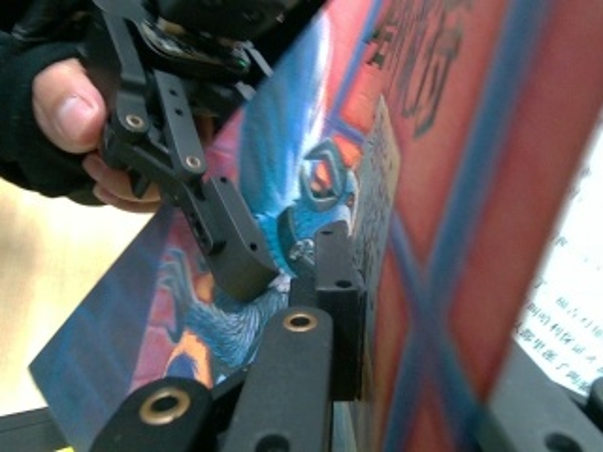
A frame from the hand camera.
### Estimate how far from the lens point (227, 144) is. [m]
0.175 m

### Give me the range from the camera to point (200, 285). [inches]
6.2 in

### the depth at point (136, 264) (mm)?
176 mm

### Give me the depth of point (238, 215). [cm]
14.1 cm

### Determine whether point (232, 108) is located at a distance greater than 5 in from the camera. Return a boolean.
true

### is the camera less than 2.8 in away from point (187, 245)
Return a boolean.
false

